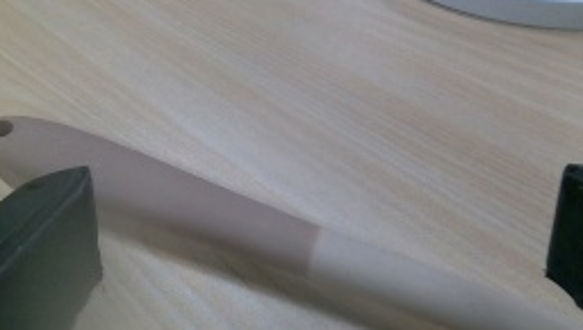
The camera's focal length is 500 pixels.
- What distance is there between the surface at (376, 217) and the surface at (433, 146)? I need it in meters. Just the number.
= 0.03
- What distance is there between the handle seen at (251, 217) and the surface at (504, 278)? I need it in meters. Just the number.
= 0.07
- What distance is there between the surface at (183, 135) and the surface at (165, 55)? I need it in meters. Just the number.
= 0.05
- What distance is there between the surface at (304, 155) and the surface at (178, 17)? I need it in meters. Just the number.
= 0.10
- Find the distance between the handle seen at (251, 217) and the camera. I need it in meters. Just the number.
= 0.14
